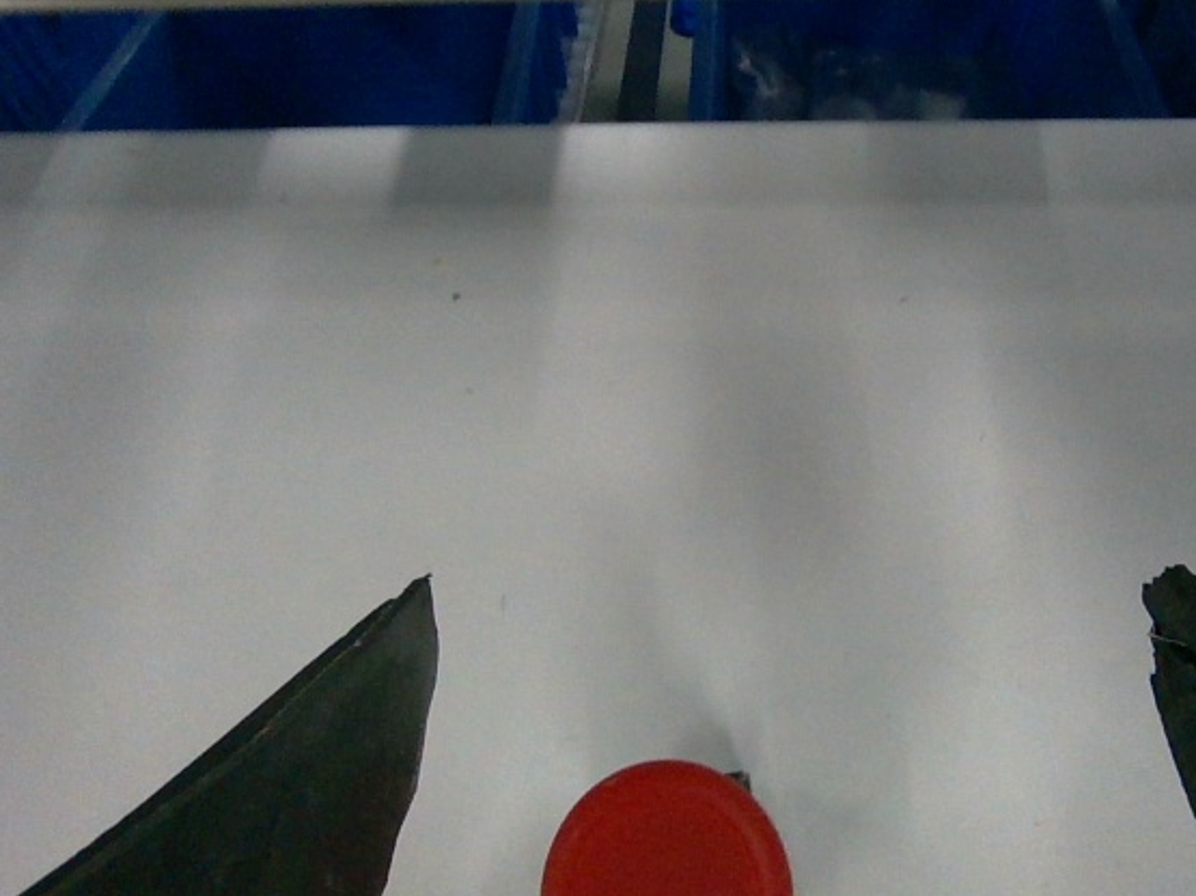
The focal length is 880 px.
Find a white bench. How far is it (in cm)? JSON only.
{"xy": [712, 371], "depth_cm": 25.1}
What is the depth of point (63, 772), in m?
0.21
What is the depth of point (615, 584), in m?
0.22
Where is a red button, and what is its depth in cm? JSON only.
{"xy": [666, 849], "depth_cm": 12.5}
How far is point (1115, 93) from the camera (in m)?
0.69
